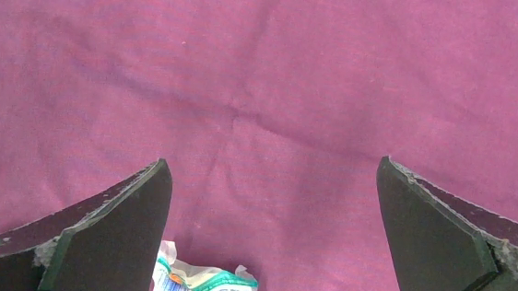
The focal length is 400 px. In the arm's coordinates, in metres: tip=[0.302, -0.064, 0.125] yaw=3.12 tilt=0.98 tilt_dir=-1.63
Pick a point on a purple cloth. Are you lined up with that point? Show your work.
Purple cloth: at (266, 44)
Going straight down, the gripper lands at: (264, 166)
Error right in the picture ≈ 0.001 m
Error up in the picture ≈ 0.082 m
Picture right, in the arm's axes = (cos(yaw), sin(yaw)) = (cos(3.12), sin(3.12)) = (-1.000, 0.022)
Picture up, in the arm's axes = (-sin(yaw), cos(yaw)) = (-0.022, -1.000)
Move = error right × picture right + error up × picture up = 0.001 × (-1.000, 0.022) + 0.082 × (-0.022, -1.000) = (-0.003, -0.082) m
Goal = tip + move = (0.302, -0.064) + (-0.003, -0.082) = (0.299, -0.146) m
Distance to move = √((-0.003)² + (-0.082)²) = 0.082 m
Lined up (within 0.02 m)? 0.082 ≥ 0.02, so no
